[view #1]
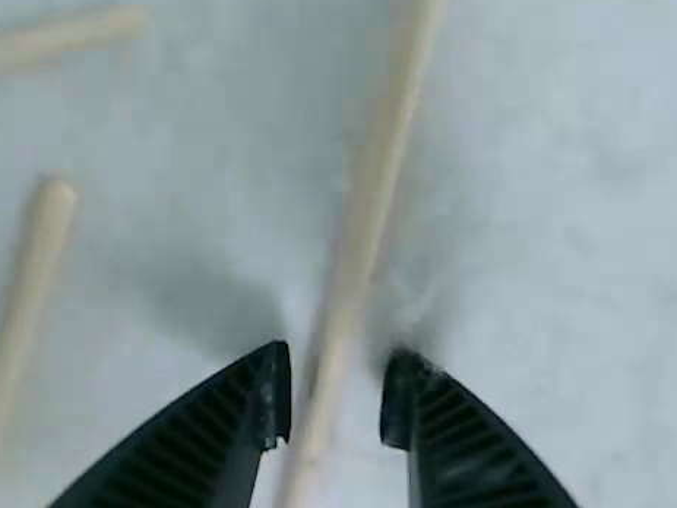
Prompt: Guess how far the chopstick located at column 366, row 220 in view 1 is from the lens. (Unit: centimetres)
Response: 12.0 centimeters

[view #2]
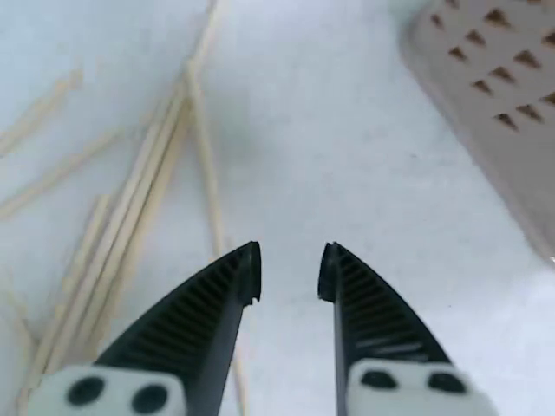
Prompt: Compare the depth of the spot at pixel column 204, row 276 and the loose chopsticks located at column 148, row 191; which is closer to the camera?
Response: the spot at pixel column 204, row 276

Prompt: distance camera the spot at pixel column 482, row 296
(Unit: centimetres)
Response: 18.9 centimeters

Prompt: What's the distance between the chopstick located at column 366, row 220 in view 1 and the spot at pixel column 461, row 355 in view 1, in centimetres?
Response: 3.4 centimeters

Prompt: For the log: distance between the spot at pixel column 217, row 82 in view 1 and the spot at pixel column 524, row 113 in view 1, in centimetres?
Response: 5.1 centimeters

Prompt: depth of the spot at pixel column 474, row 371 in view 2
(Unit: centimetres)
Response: 18.9 centimeters

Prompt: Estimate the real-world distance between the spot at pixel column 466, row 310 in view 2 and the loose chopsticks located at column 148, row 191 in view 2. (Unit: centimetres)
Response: 16.5 centimeters

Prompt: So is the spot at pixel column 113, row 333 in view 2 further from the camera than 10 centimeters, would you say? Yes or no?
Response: yes

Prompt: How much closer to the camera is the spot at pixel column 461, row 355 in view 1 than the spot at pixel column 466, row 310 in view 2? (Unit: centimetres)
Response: 5.8 centimeters

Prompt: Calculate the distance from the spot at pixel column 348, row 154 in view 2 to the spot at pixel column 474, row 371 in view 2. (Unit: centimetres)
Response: 12.0 centimeters

